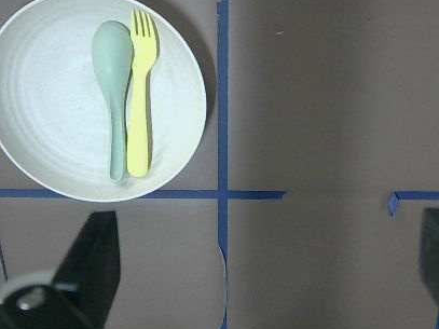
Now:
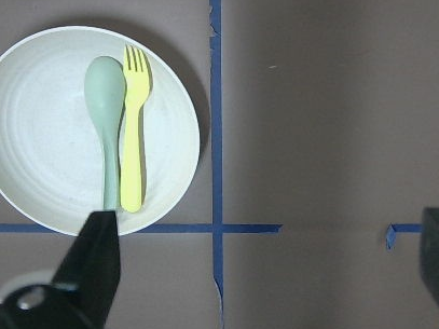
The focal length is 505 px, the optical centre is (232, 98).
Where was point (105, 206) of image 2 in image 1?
[111, 171]
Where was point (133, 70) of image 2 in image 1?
[140, 35]
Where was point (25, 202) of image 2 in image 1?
[33, 166]
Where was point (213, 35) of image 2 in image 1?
[220, 0]
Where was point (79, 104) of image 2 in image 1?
[86, 69]
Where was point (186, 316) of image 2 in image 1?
[190, 282]
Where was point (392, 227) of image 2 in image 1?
[394, 194]
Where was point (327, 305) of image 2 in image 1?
[330, 272]
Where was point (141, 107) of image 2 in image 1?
[148, 72]
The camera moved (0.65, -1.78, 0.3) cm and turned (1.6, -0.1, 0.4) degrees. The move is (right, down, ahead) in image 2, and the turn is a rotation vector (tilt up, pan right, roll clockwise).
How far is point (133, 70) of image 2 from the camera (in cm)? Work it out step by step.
Same point in image 1: (140, 35)
Lens distortion: small
Corrected for the turn = (140, 35) rotated by (-1.6, 0.1, -0.4) degrees = (141, 50)
Parallax in y = 50 − 70 = -20 px
Pixels from centre = 50 − 98 = -48 px
Depth = (focal length × move down − pixels from centre × move ahead) / parallax = (505 × (-1.78) − (-48) × 0.3) / (-20) = (-898.9 − (-14.4)) / (-20) = -884.5 / (-20) = 44.2 cm
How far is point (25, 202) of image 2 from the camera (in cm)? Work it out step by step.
Same point in image 1: (33, 166)
Lens distortion: small
Corrected for the turn = (33, 166) rotated by (-1.6, 0.1, -0.4) degrees = (34, 182)
Parallax in y = 182 − 202 = -20 px
Pixels from centre = 182 − 98 = 84 px
Depth = (focal length × move down − pixels from centre × move ahead) / parallax = (505 × (-1.78) − 84 × 0.3) / (-20) = (-898.9 − 25.2) / (-20) = -924.1 / (-20) = 46.2 cm
